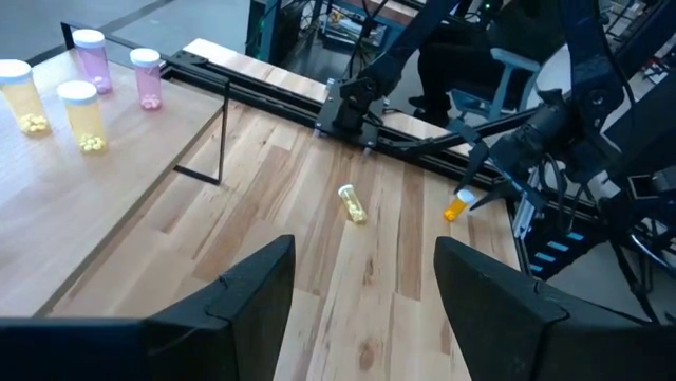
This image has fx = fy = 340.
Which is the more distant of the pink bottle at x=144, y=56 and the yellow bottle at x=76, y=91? pink bottle
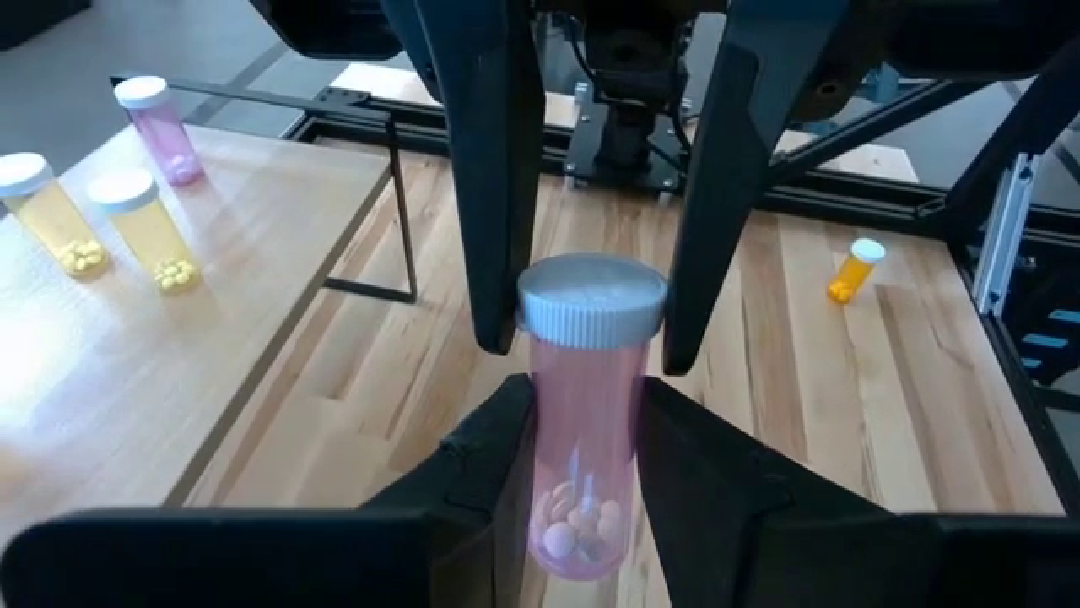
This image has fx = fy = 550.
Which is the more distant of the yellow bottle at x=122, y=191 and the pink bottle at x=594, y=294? yellow bottle
